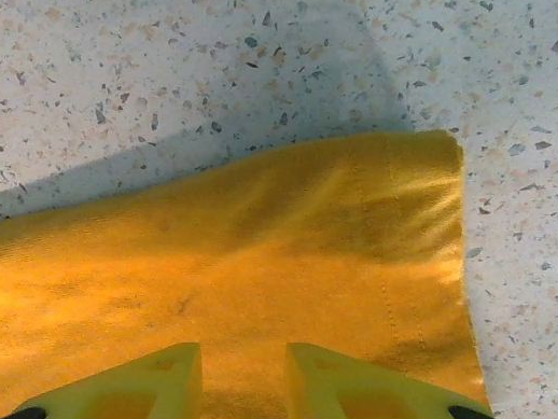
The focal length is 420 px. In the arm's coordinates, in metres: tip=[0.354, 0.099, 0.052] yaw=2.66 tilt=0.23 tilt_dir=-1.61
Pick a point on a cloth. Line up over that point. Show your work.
Cloth: pixel (213, 256)
Going straight down, the gripper lands at: (253, 290)
Gap right in the picture ≈ -0.012 m
Gap up in the picture ≈ 0.012 m
Picture right, in the arm's axes = (cos(yaw), sin(yaw)) = (cos(2.66), sin(2.66)) = (-0.886, 0.463)
Picture up, in the arm's axes = (-sin(yaw), cos(yaw)) = (-0.463, -0.886)
Move = gap right × picture right + gap up × picture up = -0.012 × (-0.886, 0.463) + 0.012 × (-0.463, -0.886) = (0.005, -0.016) m
Goal = tip + move = (0.354, 0.099) + (0.005, -0.016) = (0.359, 0.083) m
Distance to move = √(0.005² + (-0.016)²) = 0.017 m
Lined up already (within 0.02 m)? 0.017 < 0.02, so yes
